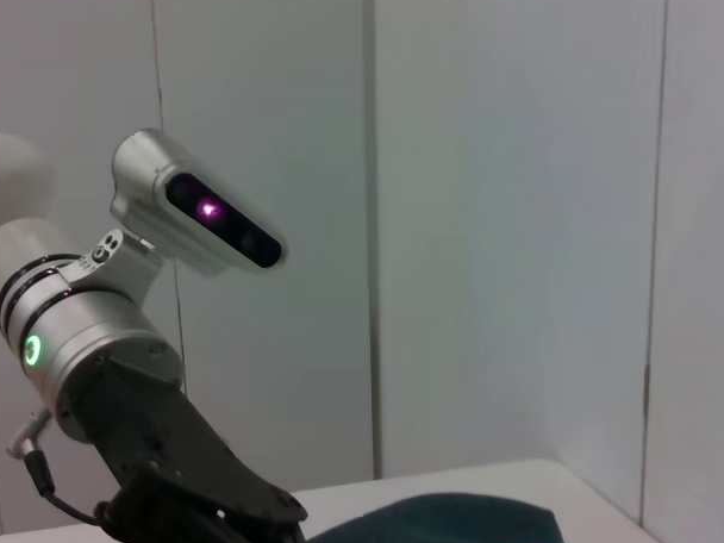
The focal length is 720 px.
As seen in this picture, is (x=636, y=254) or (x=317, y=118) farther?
(x=317, y=118)

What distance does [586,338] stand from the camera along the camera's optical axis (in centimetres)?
63.7

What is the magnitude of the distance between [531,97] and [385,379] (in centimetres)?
72.3

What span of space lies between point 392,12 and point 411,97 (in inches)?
6.36

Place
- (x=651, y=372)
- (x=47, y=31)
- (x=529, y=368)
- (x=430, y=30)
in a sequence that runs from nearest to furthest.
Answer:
(x=651, y=372)
(x=529, y=368)
(x=430, y=30)
(x=47, y=31)

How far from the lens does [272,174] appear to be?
139.9cm

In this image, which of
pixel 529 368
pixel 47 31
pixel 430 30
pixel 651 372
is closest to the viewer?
pixel 651 372

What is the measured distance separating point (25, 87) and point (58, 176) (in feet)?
0.549

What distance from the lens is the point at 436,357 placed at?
1.019m

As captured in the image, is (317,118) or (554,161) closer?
(554,161)

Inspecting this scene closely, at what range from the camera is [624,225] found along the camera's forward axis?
1.865 feet

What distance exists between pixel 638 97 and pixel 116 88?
1.066 m

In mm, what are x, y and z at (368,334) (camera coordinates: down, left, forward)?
(128, -13, 1476)

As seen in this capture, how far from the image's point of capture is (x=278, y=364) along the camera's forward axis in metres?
1.479

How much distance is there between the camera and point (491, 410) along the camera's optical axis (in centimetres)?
85.3

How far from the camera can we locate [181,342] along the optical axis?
1.453 metres

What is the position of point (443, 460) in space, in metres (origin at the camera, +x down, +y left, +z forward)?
(0.271, -0.117, 1.036)

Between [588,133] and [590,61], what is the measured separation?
2.29 inches

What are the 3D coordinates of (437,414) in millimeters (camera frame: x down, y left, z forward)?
(207, -109, 1038)

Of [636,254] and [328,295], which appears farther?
[328,295]

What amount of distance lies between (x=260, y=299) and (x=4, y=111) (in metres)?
0.578

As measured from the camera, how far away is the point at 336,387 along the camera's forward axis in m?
1.491

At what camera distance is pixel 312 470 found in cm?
152.1
